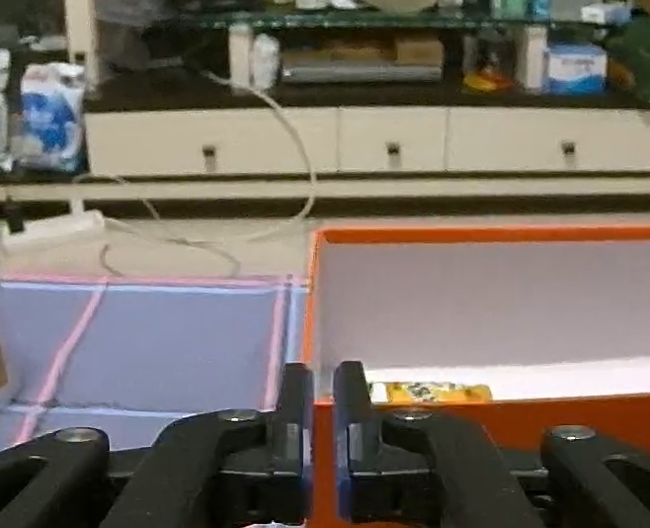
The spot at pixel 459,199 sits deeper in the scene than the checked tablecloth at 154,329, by 1211 mm.
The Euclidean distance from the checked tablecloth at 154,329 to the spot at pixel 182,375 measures 64 mm.
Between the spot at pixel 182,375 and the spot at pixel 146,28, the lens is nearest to the spot at pixel 182,375.
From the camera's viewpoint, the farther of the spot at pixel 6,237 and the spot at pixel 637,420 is the spot at pixel 6,237.
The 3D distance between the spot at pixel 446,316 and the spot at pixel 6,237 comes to 1363 mm.
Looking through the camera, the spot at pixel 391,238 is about 442 mm away.
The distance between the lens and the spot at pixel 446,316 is 463 mm.
